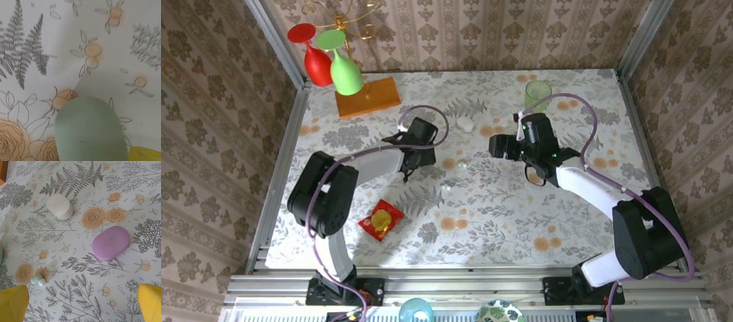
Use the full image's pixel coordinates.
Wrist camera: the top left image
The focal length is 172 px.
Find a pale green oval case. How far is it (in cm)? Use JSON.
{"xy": [90, 144], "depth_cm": 9.9}
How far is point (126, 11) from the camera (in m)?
0.136
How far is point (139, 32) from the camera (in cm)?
13.4
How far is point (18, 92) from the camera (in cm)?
12.9
